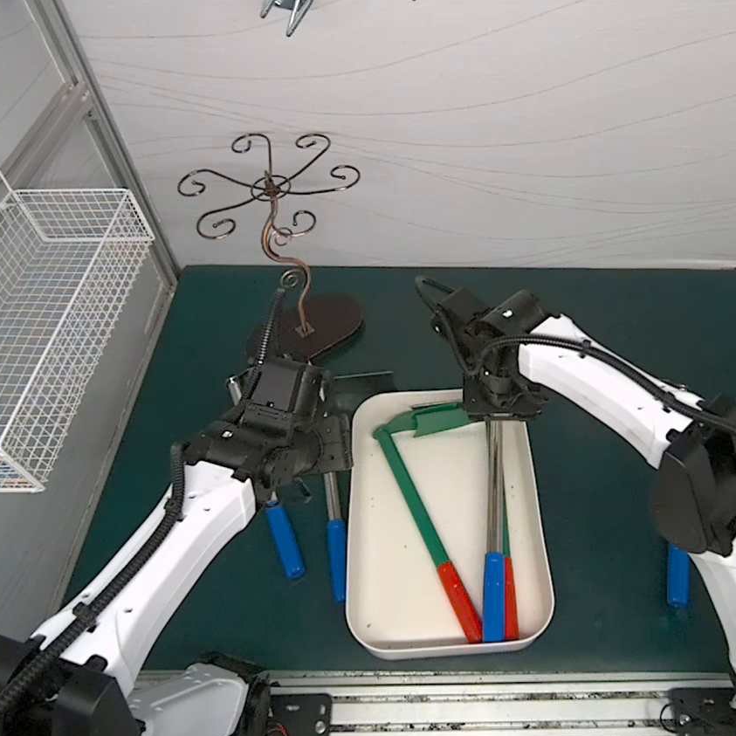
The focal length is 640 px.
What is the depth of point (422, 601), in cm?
83.6
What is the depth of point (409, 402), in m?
0.98
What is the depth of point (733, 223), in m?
1.19
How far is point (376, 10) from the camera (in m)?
0.89
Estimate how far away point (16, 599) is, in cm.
82.0
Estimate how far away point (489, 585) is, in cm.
81.7
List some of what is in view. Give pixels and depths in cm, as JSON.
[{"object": "brown metal hook stand", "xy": [292, 332], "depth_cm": 111.9}]
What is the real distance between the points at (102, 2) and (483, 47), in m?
0.53
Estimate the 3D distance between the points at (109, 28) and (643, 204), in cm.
89.5
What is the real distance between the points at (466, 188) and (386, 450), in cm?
48.8
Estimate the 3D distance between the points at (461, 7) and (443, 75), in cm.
10.0
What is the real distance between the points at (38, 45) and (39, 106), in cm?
8.2
